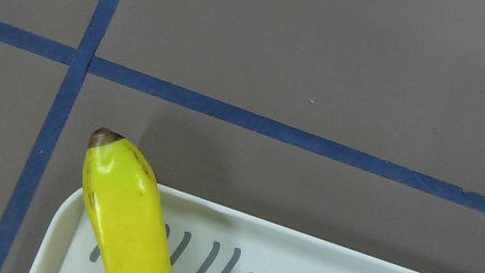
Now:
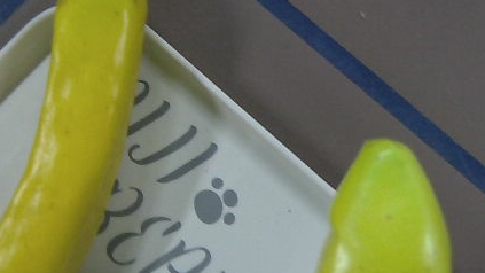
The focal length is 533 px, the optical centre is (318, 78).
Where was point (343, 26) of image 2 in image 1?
[300, 116]
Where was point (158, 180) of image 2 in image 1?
out of view
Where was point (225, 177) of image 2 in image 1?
[255, 269]
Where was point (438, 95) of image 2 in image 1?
[387, 141]
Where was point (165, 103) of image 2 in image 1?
[187, 233]
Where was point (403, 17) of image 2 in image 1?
[341, 91]
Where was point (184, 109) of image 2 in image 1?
[203, 232]
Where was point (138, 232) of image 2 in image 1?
out of view
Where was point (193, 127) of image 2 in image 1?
[216, 243]
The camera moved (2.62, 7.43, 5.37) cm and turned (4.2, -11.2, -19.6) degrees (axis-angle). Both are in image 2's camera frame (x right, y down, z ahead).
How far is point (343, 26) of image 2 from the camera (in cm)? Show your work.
In image 1: (300, 116)
Lens distortion: small
With the camera's turn undone = (300, 116) rotated by (-4.2, 11.2, 19.6) degrees = (384, 165)
Disparity in y = 165 - 26 = 139 px
Pixels from centre = 165 - 78 = 87 px
Depth = (focal length × move down - pixels from centre × move ahead) / disparity = (533 × 7.43 - 87 × 5.37) / 139 = (3960.19 - 467.19) / 139 = 3493 / 139 = 25.1 cm
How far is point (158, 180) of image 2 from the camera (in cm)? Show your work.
In image 1: out of view, so can't triangulate
Estimated depth ≈ 23.4 cm
